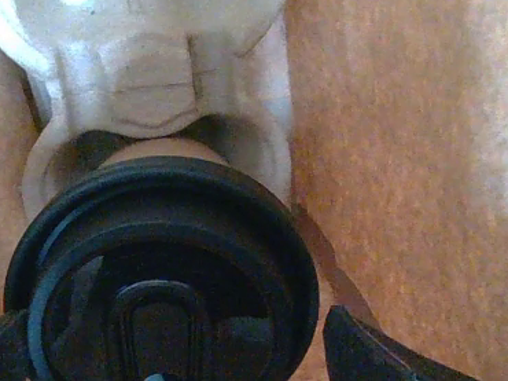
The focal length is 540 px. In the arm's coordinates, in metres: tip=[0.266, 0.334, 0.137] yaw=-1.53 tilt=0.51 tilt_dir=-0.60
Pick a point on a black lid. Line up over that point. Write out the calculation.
Black lid: at (164, 281)
Spot straight below the gripper: (176, 318)
Gap right in the picture ≈ -0.006 m
Gap up in the picture ≈ 0.018 m
Picture right, in the arm's axes = (cos(yaw), sin(yaw)) = (cos(-1.53), sin(-1.53)) = (0.041, -0.999)
Picture up, in the arm's axes = (-sin(yaw), cos(yaw)) = (0.999, 0.041)
Move = gap right × picture right + gap up × picture up = -0.006 × (0.041, -0.999) + 0.018 × (0.999, 0.041) = (0.018, 0.007) m
New position = tip + move = (0.266, 0.334) + (0.018, 0.007) = (0.284, 0.341) m
Distance to move = √(0.018² + 0.007²) = 0.019 m
Lined up before moving (within 0.02 m)? 0.019 < 0.02, so yes
